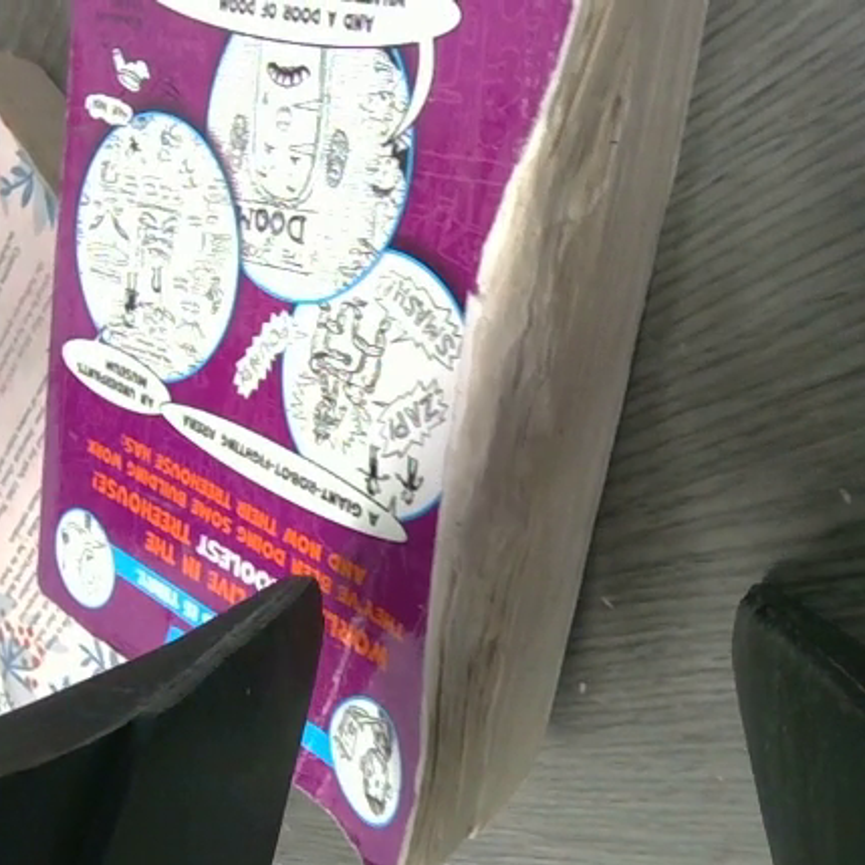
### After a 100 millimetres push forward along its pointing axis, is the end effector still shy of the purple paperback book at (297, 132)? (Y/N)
N.

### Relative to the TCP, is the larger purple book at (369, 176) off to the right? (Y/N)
N.

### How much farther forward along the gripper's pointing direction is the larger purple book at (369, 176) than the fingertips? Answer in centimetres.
Estimated 4.2 centimetres.

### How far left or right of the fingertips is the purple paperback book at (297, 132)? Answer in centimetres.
Close to 3.7 centimetres left.

